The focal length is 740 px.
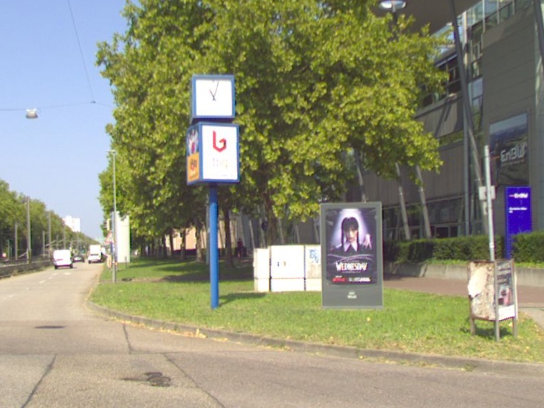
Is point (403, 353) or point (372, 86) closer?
point (403, 353)

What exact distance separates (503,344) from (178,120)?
58.6 ft

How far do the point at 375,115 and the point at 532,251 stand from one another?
726cm

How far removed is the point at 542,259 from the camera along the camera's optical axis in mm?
26068

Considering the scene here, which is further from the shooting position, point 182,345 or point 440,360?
point 182,345

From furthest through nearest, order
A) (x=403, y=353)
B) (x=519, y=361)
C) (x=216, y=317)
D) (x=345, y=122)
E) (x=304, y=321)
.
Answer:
(x=345, y=122) > (x=216, y=317) > (x=304, y=321) > (x=403, y=353) > (x=519, y=361)

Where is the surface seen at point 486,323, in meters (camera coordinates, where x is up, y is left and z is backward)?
(-2.11, -3.88, -13.61)

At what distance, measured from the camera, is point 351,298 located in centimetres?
1693

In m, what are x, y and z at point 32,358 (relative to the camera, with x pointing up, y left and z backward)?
(-2.15, 3.44, -10.33)

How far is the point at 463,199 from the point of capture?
54.6 meters

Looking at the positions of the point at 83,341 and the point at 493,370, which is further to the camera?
the point at 83,341

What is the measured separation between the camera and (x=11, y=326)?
49.0 ft

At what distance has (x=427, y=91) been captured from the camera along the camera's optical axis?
112 feet

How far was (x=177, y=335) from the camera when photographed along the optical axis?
14026mm

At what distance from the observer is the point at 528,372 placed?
9551 mm

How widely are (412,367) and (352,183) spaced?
107ft

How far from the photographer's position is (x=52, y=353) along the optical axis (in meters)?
10.7

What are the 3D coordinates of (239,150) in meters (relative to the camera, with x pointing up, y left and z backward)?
(1.20, 0.78, -17.26)

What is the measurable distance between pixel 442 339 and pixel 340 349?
5.27 feet

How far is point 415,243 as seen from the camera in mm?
35758

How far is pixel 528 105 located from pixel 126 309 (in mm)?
35837

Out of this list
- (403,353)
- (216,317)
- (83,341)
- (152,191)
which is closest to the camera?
(403,353)

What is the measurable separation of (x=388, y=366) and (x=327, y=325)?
10.8 ft
